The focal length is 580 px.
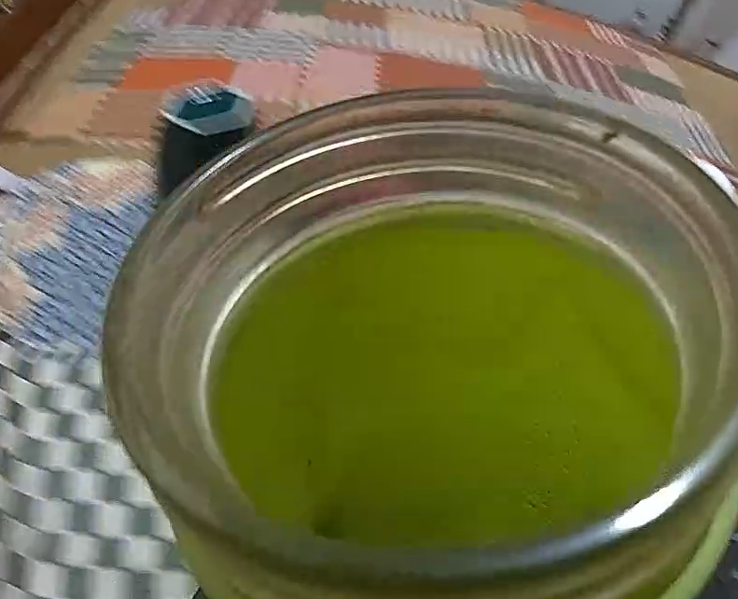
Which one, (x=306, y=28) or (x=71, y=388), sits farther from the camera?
(x=306, y=28)

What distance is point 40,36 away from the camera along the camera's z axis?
0.787 meters

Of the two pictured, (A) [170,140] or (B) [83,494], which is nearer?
(B) [83,494]

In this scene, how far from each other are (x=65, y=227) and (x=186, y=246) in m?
0.289

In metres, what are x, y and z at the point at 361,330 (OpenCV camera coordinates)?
(-0.001, 0.006, 0.105)

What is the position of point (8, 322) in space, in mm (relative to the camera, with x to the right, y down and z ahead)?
(-191, 7, 259)

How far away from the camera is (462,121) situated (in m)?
0.099

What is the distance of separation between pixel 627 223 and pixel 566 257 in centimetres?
1.2

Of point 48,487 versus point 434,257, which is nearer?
point 434,257

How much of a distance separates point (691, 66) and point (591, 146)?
148.1 centimetres

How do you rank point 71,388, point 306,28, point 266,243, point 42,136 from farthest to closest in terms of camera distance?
1. point 306,28
2. point 42,136
3. point 71,388
4. point 266,243

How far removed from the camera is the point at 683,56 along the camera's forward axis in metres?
1.249

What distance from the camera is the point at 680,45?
6.055ft

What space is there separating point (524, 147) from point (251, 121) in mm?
198

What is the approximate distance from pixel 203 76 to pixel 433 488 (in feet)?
2.612

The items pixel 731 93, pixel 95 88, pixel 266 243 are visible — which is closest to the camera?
pixel 266 243

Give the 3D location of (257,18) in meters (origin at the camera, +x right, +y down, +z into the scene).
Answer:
(-0.212, -0.495, 0.917)

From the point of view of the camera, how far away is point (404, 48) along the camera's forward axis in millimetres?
910

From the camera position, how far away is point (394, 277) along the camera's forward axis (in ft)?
0.337

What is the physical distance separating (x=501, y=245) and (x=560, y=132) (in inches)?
0.90

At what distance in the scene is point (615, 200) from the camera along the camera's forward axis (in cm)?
8.8

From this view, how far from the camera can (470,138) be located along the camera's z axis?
9.8cm

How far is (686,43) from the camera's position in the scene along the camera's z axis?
182.9cm
